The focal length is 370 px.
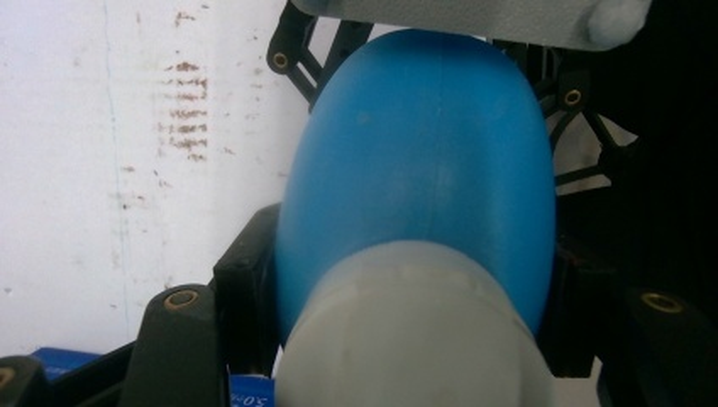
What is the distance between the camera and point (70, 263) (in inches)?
13.18

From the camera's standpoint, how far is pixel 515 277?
0.071 metres

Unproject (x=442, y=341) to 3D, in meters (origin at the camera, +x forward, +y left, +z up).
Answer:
(0.051, -0.012, -0.019)

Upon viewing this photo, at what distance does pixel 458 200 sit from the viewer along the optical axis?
0.227 feet

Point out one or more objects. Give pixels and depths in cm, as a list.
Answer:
- bottle (424, 153): 7.0 cm
- pale grey cap (415, 338): 5.1 cm

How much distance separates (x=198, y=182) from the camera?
31.2 cm

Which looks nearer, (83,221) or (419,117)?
(419,117)

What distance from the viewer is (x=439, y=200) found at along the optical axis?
0.226 ft

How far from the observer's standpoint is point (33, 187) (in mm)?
321

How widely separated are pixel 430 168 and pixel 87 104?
1.126ft

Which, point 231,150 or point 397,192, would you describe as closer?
point 397,192

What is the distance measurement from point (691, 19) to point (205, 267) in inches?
18.89

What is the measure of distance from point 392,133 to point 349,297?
33 millimetres

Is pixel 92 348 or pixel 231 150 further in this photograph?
pixel 92 348

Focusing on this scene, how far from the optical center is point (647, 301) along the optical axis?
6.6 cm

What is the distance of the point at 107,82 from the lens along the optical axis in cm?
29.8

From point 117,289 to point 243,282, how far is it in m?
0.339

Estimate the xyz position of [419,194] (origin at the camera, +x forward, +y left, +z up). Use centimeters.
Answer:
(6.9, -1.2, 0.2)
